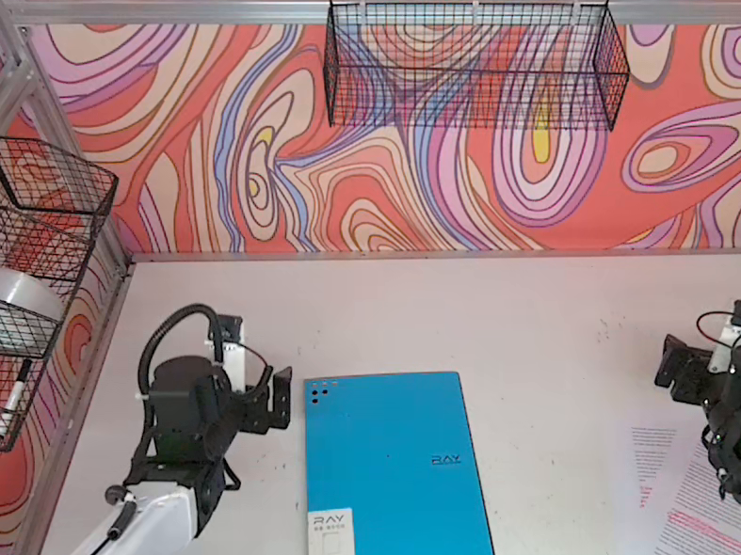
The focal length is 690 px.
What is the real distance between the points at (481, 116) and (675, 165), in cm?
34.2
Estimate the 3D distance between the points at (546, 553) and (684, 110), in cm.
70.1
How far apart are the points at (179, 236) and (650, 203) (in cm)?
83.8
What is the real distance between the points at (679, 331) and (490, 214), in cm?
37.8
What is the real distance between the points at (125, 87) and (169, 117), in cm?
7.2
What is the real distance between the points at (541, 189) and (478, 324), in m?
0.277
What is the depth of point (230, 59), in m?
1.001
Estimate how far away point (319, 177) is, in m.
1.156
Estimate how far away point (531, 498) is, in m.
0.939
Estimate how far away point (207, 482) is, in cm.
65.8
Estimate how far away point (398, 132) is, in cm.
109.9
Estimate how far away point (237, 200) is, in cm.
119.4
